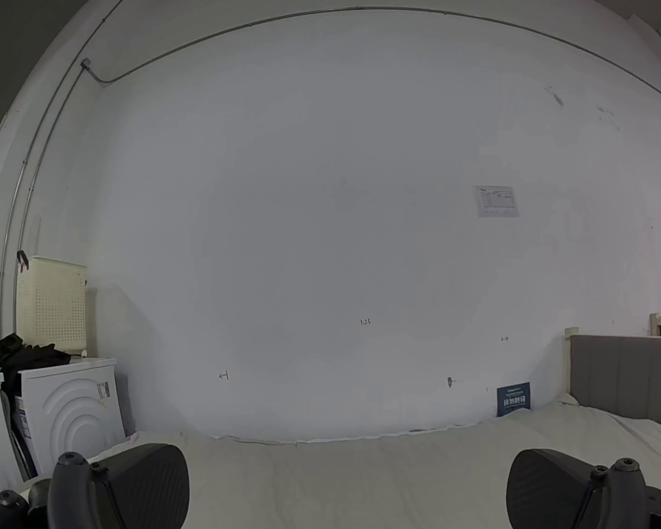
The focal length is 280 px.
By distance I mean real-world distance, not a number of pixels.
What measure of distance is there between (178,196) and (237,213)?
15.31 inches

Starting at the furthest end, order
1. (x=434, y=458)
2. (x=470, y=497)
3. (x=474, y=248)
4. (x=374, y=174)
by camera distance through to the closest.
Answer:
1. (x=374, y=174)
2. (x=474, y=248)
3. (x=434, y=458)
4. (x=470, y=497)

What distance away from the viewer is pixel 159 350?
1219 mm

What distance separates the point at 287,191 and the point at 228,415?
1.05m

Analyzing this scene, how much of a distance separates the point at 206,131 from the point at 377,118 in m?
0.92

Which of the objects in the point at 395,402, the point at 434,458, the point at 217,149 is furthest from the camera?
the point at 217,149

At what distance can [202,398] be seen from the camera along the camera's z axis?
1143mm

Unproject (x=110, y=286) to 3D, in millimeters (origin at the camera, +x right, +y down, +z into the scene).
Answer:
(-1261, 75, 1331)

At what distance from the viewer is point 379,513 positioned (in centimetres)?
46.2

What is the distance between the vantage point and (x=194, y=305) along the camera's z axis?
4.058 feet

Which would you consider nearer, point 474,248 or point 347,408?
point 347,408

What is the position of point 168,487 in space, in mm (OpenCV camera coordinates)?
(-54, 68, 62)

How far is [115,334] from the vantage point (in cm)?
126.9

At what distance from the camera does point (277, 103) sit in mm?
1402

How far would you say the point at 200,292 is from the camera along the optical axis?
4.084 feet

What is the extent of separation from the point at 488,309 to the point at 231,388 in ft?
3.88

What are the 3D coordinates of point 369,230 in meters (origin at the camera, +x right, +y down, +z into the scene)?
(0.165, -0.146, 1.214)

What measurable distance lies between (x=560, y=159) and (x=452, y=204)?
81.3 centimetres

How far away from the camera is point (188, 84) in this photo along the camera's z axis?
1.54 metres

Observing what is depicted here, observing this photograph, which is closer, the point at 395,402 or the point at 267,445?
the point at 267,445

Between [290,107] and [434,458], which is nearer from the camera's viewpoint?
[434,458]

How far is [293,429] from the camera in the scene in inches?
41.95

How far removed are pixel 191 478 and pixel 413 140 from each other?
1.62m
